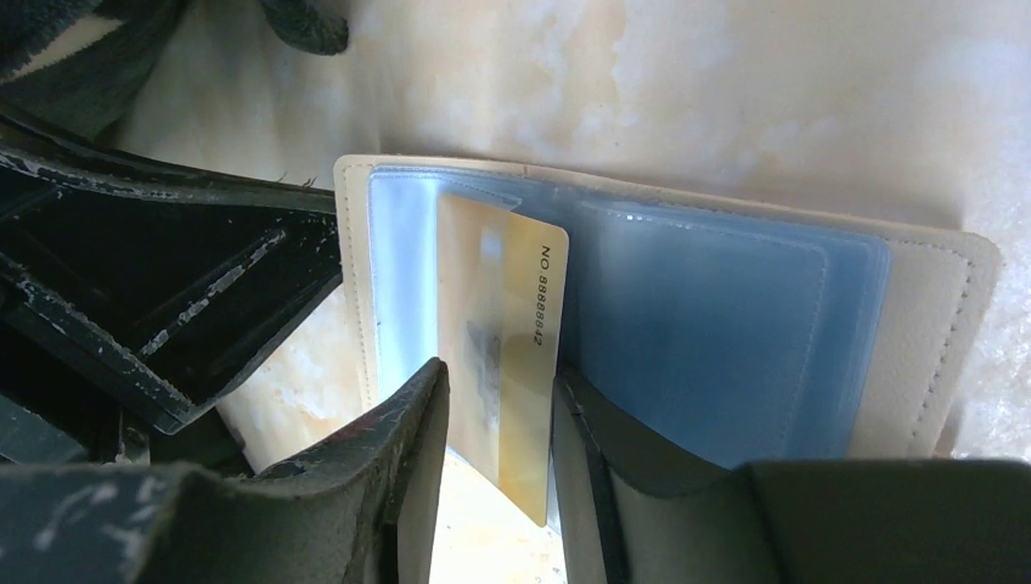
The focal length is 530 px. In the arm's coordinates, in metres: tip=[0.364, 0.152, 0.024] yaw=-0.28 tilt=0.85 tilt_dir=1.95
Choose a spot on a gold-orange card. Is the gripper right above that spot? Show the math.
Gold-orange card: at (505, 316)
Where the gripper would land: (502, 368)
Error right in the image ≈ 0.008 m
Error up in the image ≈ 0.018 m
Image right, in the arm's axes = (cos(yaw), sin(yaw)) = (cos(-0.28), sin(-0.28)) = (0.961, -0.276)
Image up, in the arm's axes = (-sin(yaw), cos(yaw)) = (0.276, 0.961)
Move = error right × image right + error up × image up = 0.008 × (0.961, -0.276) + 0.018 × (0.276, 0.961) = (0.013, 0.015) m
Target = tip + move = (0.364, 0.152) + (0.013, 0.015) = (0.377, 0.167) m
Distance to move = √(0.013² + 0.015²) = 0.01985 m
Lined up (within 0.02 m)? 0.01985 < 0.02, so yes
